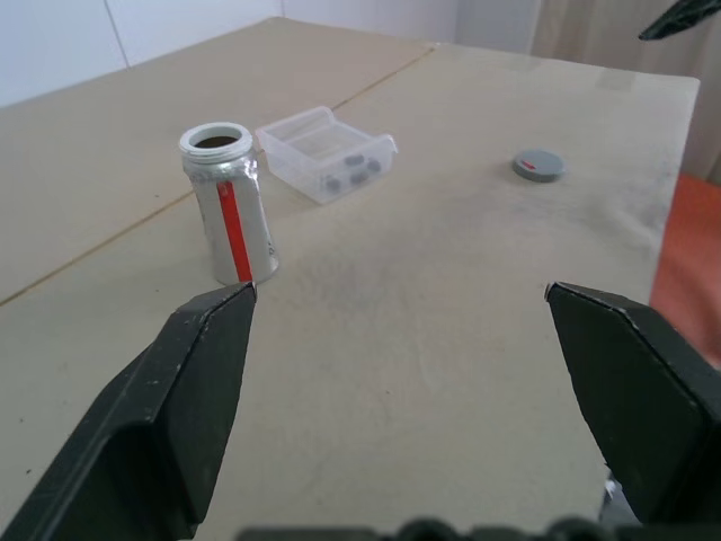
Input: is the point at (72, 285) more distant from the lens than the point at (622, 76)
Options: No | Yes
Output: No
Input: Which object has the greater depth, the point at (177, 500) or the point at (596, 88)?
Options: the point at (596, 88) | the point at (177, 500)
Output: the point at (596, 88)
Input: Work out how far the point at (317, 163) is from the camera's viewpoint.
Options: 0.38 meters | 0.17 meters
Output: 0.38 meters
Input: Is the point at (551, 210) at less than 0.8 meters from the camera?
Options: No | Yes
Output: Yes
